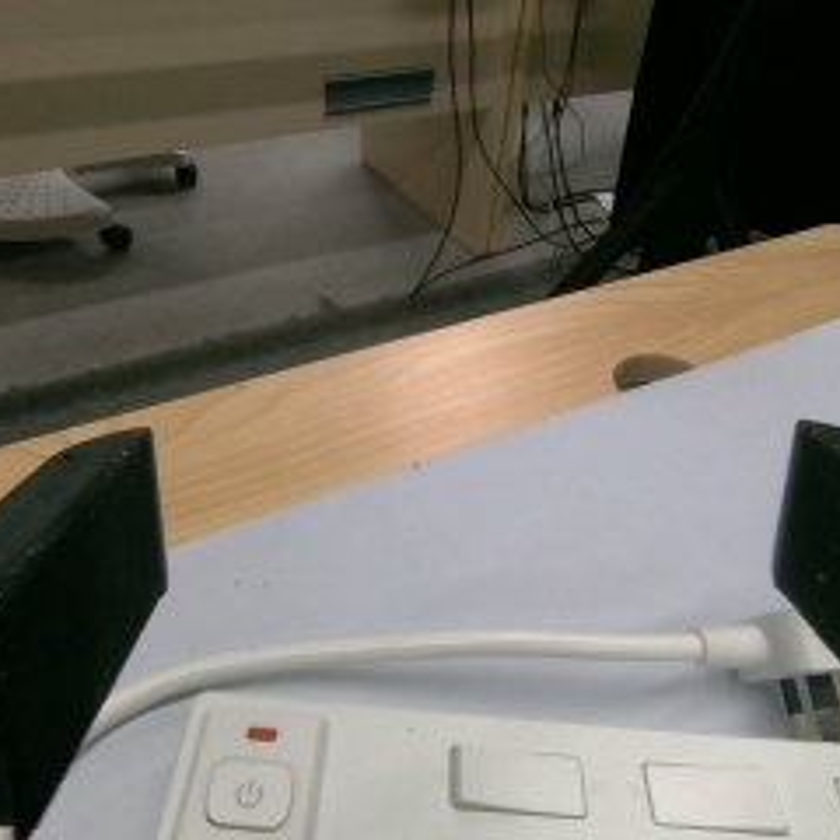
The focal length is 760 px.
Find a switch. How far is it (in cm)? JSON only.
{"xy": [250, 799], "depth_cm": 16.1}
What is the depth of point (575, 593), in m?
0.238
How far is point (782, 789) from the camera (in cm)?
17.0
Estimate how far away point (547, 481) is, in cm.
27.5
